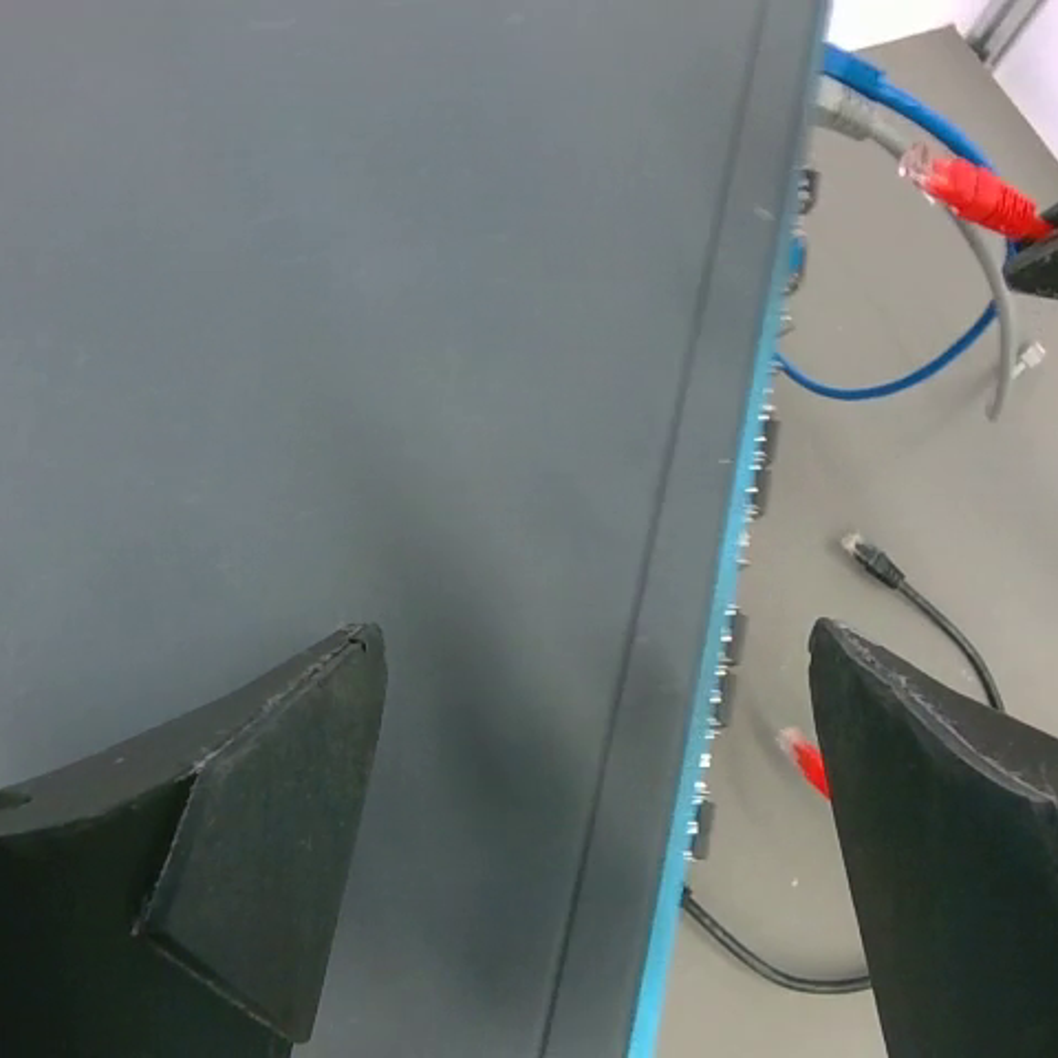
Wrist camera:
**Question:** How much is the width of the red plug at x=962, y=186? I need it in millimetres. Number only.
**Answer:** 16

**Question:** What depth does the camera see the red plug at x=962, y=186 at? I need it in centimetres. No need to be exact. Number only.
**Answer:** 25

